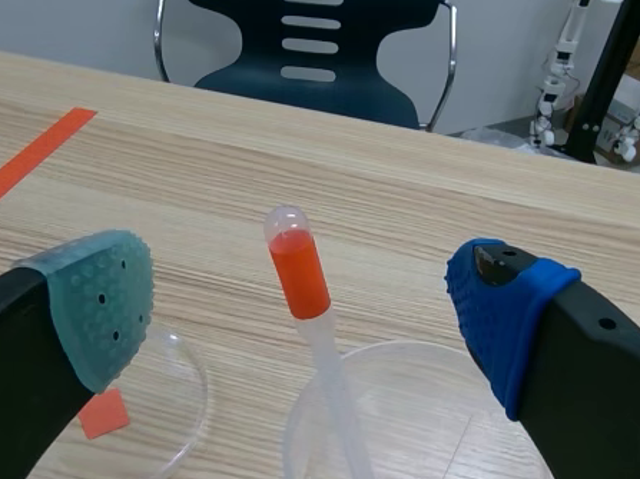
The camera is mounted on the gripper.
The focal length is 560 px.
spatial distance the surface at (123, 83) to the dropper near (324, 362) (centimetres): 39.2
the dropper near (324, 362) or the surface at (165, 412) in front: dropper near (324, 362)
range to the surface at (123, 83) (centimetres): 47.2
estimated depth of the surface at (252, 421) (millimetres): 254
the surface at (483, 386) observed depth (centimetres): 17.2
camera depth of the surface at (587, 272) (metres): 0.337
